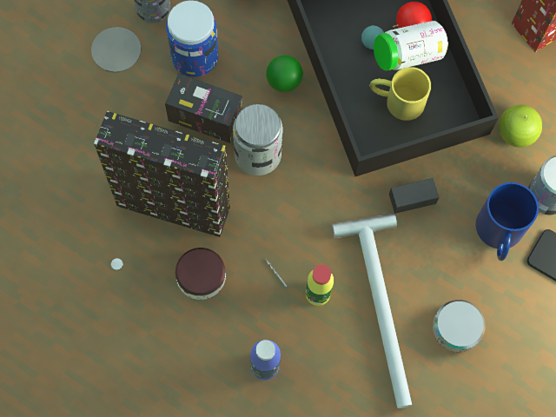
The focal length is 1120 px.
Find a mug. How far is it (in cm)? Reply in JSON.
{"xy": [405, 92], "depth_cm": 203.3}
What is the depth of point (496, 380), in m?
1.873
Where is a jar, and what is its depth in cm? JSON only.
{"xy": [257, 139], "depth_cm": 185.8}
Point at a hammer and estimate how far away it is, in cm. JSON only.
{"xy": [380, 294], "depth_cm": 189.1}
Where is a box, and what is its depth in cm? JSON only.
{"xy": [165, 173], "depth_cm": 171.1}
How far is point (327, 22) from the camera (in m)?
2.081
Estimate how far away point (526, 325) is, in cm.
190.4
